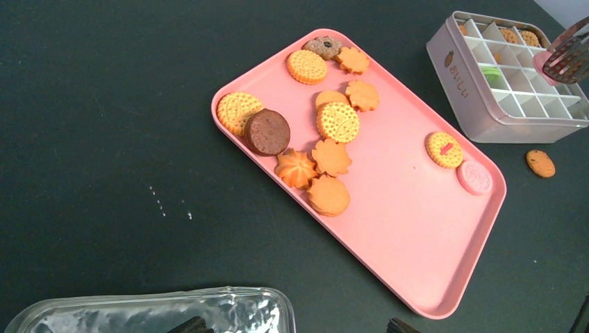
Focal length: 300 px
In the camera image, is it false that the orange cookie @ (360, 90) isn't on the dark brown cookie @ (267, 131)'s right?

yes

If you cut the photo vertically between the pale pink cookie @ (475, 178) and the dark brown cookie @ (267, 131), would the dark brown cookie @ (267, 131) be on the left-hand piece?

yes

Would the tray @ (414, 225) have to move leftward in the picture to reach its centre?

yes

If a tool must reach the pale pink cookie @ (475, 178) from the side facing the orange cookie @ (360, 90), is that left or right, from the camera's view?

left

